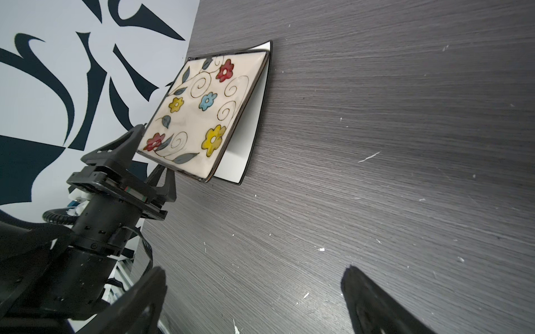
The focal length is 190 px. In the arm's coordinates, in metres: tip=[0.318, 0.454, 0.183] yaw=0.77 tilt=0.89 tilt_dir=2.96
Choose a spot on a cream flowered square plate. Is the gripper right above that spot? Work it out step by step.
Cream flowered square plate: pixel (192, 124)
Where the gripper would land: (332, 239)
Error right in the picture ≈ -0.196 m
Error up in the picture ≈ 0.167 m
Picture right, in the arm's axes = (cos(yaw), sin(yaw)) = (cos(0.77), sin(0.77)) = (0.718, 0.696)
Picture up, in the arm's axes = (-sin(yaw), cos(yaw)) = (-0.696, 0.718)
Move = error right × picture right + error up × picture up = -0.196 × (0.718, 0.696) + 0.167 × (-0.696, 0.718) = (-0.257, -0.017) m
New position = tip + move = (0.318, 0.454) + (-0.257, -0.017) = (0.061, 0.437) m
Distance to move = √((-0.257)² + (-0.017)²) = 0.258 m
Lined up (within 0.02 m)? 0.258 ≥ 0.02, so no
